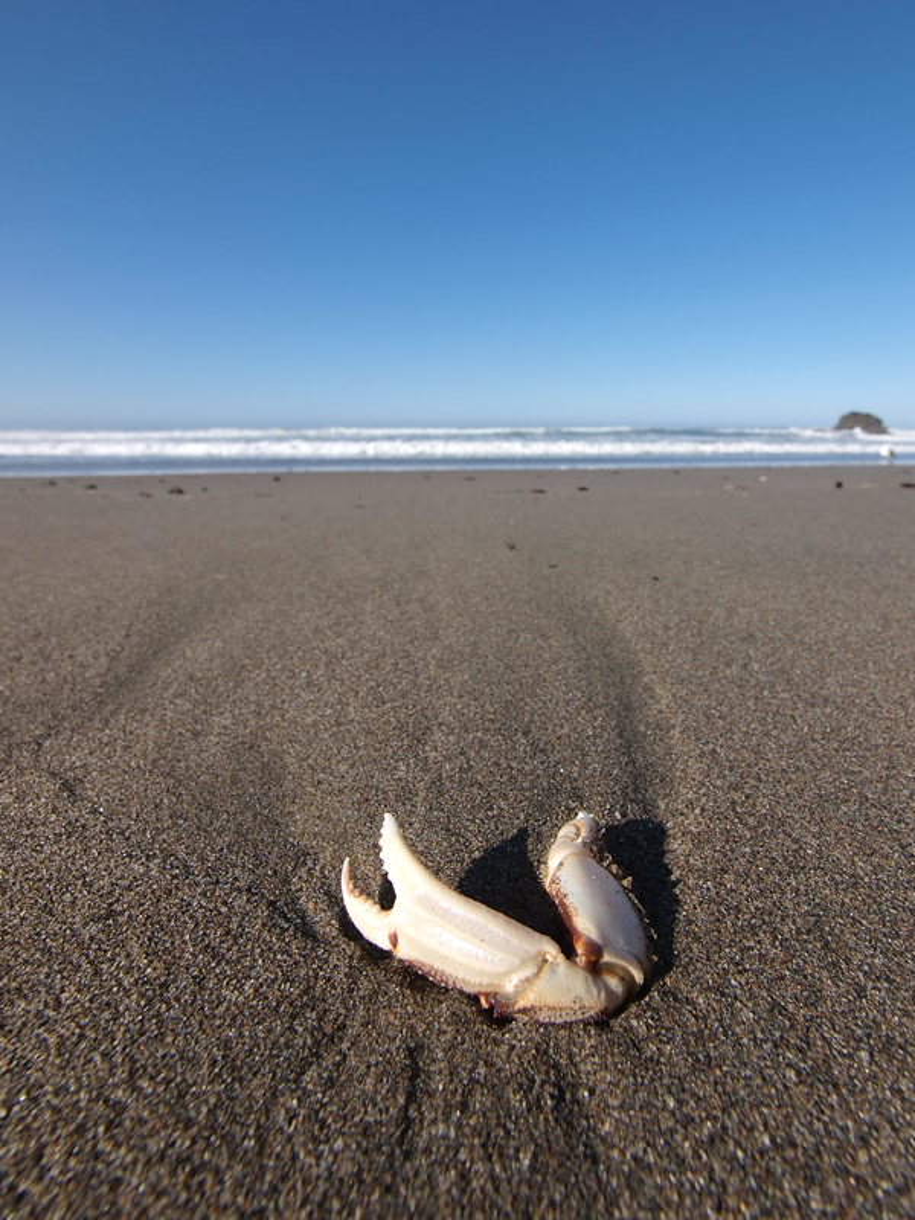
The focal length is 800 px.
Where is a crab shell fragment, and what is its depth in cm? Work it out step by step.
Position in the image: (507, 941)
Opposite edges: (345, 902), (650, 956)
Apparent span = sqrt((650 - 345)**2 + (956 - 902)**2) = 310 px
True span ~ 12.0 cm
Distance = focal length * true span / apparent span = 800 * 12.0 / 310 = 31.0 cm
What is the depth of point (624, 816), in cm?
43.0
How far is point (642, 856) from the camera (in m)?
0.399
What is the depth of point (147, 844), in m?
0.406
